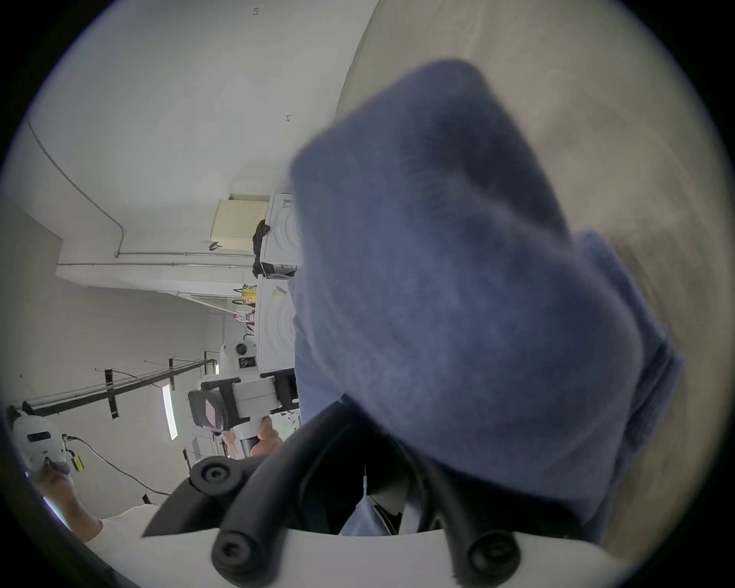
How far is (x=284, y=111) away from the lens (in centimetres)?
84.1

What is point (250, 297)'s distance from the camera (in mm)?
1266

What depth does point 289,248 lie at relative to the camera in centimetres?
136.1

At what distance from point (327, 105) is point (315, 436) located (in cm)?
129.7

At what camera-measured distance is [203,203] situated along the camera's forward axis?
61.41 inches

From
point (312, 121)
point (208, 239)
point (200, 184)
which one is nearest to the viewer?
point (312, 121)

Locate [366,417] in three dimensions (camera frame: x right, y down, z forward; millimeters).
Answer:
(-1, 54, 86)

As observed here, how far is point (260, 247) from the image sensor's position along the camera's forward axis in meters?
1.350

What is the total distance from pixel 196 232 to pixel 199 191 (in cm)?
75.0

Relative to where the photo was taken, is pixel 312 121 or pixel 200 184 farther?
pixel 200 184

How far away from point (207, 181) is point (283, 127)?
0.870 meters

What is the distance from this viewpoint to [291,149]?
44.93 inches

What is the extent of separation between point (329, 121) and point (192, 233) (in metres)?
2.038

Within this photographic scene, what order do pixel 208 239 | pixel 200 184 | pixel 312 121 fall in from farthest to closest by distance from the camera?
pixel 208 239
pixel 200 184
pixel 312 121

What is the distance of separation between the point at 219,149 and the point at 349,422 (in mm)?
1678

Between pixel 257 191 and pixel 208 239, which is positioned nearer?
pixel 257 191

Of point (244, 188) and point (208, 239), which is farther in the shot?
point (208, 239)

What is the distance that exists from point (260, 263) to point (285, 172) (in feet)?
2.277

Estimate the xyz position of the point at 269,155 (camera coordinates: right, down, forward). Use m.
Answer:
(-0.654, -0.927, 1.163)

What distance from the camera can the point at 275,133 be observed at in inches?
38.82

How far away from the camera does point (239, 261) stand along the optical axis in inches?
80.72

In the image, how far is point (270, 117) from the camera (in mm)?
864

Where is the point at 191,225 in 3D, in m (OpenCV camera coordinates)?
(-2.031, -0.791, 1.887)
